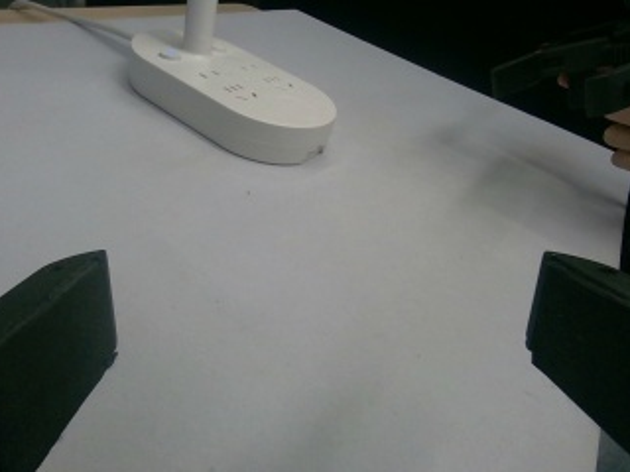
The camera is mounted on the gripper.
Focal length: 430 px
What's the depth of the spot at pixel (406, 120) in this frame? Around 42.1 centimeters.
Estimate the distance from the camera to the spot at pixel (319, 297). It's roughly 21.3 centimeters from the lens.
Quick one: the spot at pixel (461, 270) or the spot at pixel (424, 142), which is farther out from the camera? The spot at pixel (424, 142) is the farther one.
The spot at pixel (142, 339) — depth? 16.7 centimeters or so.
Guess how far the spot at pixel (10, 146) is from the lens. Depth: 23.1 centimeters.
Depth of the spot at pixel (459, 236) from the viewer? It's 29.2 centimeters away.
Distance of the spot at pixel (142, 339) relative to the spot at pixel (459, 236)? roughly 21.1 centimeters
